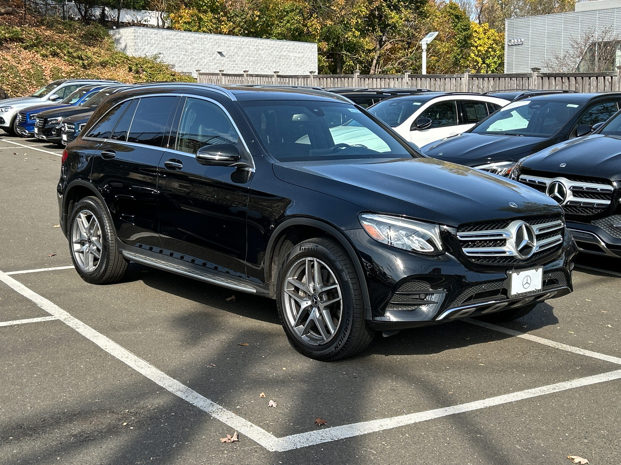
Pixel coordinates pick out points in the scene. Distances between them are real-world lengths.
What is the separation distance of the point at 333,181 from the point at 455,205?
807mm

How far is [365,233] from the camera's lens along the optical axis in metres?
4.60

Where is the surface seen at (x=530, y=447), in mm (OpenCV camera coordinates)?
(1089, 1066, 3689)

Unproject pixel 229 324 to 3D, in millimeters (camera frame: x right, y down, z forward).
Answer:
(-625, 711, 5727)

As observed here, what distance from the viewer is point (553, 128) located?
1015cm

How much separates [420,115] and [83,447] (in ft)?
36.5

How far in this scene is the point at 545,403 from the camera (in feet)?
13.9

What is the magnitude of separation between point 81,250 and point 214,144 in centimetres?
226

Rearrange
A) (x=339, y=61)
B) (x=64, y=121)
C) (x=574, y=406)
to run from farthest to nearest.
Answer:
(x=339, y=61) > (x=64, y=121) > (x=574, y=406)

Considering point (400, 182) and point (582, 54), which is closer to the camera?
point (400, 182)

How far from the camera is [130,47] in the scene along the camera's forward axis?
1629 inches

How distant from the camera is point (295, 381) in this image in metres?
4.58

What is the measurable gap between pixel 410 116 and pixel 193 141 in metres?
8.43

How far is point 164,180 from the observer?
6023mm

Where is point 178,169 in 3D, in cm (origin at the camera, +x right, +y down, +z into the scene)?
(-105, -50, 592)

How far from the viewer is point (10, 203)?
11680mm

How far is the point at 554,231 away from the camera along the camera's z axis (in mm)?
5242

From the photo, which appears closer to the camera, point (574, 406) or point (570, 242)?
point (574, 406)

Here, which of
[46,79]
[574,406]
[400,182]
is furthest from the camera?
[46,79]

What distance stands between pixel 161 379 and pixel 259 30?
4922 cm

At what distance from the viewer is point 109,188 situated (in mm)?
6621

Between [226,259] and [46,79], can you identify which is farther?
[46,79]

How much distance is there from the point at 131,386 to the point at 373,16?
5052 cm
